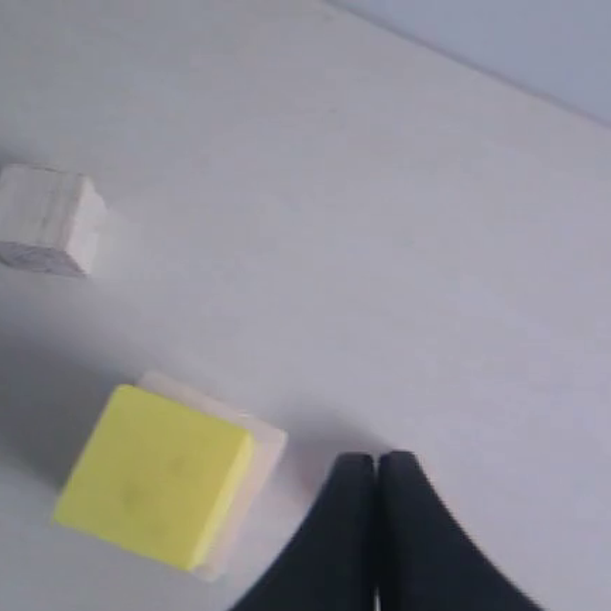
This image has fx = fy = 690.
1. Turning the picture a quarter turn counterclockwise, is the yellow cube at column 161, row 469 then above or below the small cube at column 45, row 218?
Above
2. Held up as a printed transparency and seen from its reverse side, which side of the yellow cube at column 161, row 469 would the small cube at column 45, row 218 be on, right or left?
Right
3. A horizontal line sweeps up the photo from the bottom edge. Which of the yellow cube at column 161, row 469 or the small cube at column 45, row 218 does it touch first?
The yellow cube
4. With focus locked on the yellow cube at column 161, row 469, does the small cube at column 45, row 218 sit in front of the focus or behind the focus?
Behind the focus
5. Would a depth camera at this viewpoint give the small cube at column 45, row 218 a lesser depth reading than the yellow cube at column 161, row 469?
No
